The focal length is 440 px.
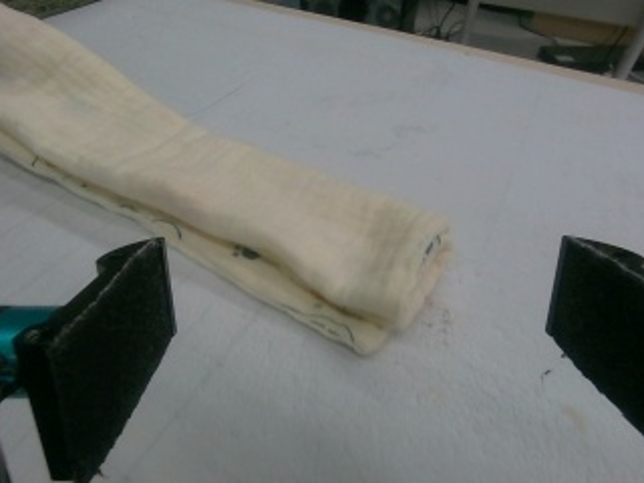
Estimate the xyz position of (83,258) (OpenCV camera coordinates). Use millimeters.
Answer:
(-113, 8, 205)

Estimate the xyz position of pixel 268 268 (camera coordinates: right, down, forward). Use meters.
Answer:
(-0.024, 0.012, 0.197)

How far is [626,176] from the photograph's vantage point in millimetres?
270

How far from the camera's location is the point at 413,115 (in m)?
0.31

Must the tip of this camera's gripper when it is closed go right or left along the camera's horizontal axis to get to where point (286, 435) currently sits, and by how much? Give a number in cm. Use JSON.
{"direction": "left", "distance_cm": 1.9}

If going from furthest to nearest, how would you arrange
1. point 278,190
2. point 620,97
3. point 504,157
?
point 620,97, point 504,157, point 278,190

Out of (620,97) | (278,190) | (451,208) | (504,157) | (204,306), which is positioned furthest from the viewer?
(620,97)

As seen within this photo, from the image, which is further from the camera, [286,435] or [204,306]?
[204,306]

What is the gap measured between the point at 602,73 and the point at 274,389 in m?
2.25

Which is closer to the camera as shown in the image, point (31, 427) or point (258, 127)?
point (31, 427)

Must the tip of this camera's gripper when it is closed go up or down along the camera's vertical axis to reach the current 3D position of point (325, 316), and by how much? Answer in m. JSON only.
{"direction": "down", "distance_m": 0.025}

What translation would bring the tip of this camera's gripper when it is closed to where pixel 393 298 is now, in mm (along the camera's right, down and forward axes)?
(19, 14, 47)

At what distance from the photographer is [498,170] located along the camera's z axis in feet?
0.88

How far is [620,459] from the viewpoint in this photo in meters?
0.15

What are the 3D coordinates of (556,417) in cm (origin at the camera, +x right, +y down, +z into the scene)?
(8.5, 6.4, 16.0)

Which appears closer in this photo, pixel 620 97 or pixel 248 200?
pixel 248 200

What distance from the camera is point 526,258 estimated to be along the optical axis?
0.22 metres

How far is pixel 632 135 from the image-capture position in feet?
1.00

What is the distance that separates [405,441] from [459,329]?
5.5 cm

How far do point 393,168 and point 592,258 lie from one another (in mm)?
188

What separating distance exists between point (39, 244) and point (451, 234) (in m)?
0.21

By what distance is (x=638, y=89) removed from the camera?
38.3 centimetres

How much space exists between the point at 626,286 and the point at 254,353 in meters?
0.13

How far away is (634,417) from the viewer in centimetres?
7.6

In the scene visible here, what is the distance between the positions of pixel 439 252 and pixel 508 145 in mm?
131

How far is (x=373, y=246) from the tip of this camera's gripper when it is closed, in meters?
0.08

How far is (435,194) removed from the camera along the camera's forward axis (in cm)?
25.0
